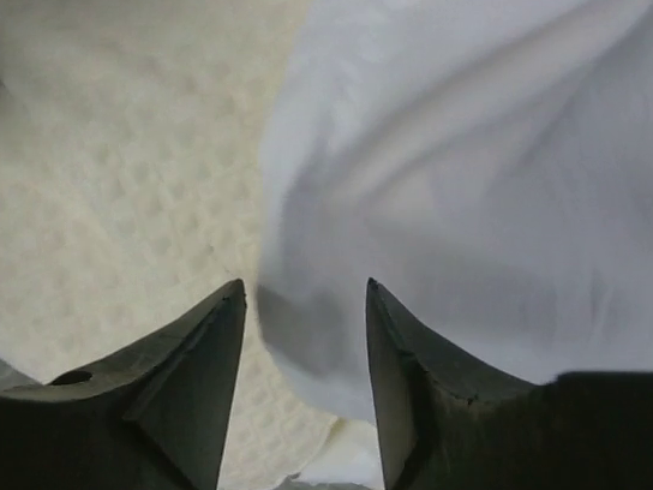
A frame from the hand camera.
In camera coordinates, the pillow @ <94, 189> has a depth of 20.0 centimetres.
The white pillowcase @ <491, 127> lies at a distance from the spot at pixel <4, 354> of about 26.5 centimetres.
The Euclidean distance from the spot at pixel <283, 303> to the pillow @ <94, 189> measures 9.5 centimetres.
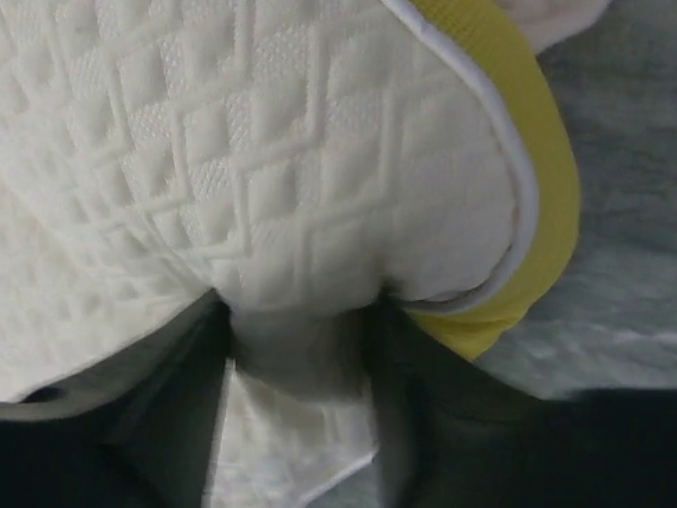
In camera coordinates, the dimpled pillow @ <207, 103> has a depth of 10.4 centimetres.
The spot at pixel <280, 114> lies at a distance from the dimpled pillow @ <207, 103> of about 1.5 centimetres.
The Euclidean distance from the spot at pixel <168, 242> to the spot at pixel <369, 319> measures 5.0 centimetres.
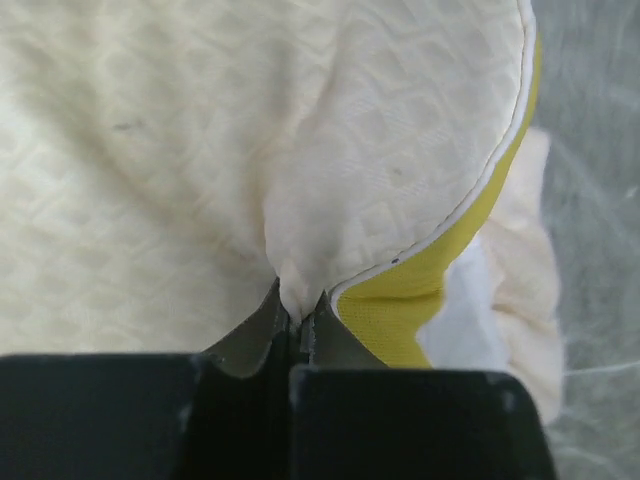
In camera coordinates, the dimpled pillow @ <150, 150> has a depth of 18.3 centimetres.
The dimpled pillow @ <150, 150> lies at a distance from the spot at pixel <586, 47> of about 22.7 centimetres.
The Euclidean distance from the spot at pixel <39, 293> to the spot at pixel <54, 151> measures 6.5 centimetres.
